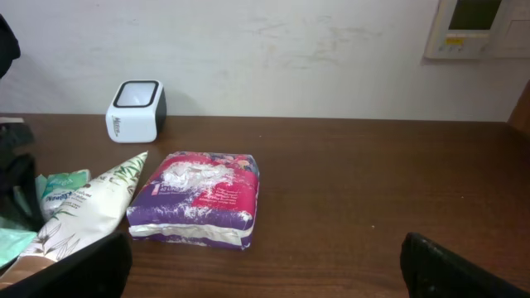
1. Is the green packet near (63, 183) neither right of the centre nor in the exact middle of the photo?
Yes.
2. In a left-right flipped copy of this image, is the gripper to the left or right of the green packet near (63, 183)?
Left.
